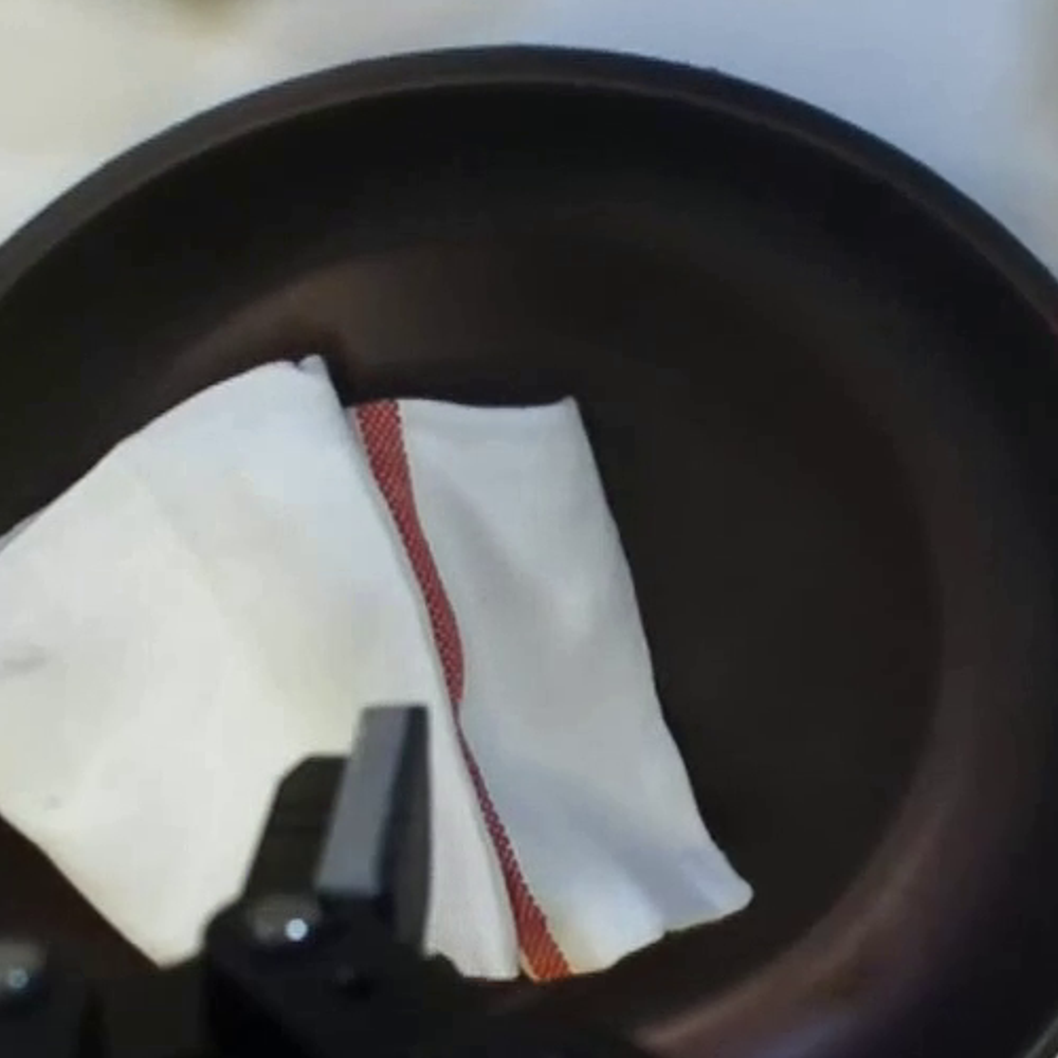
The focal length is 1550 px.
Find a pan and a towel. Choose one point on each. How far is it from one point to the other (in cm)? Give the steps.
Pan: pixel (832, 375), depth ≈ 37.1 cm
Towel: pixel (216, 610), depth ≈ 35.6 cm
Gap in the image plane ≈ 15.4 cm
Depth gap = 37.1 - 35.6 = 1.5 cm
Distance = √(gap in the image plane² + depth gap²) = √(15.4² + 1.5²) = 15.5 cm
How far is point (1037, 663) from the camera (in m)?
0.373
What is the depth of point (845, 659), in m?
0.397
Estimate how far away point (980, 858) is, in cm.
38.1
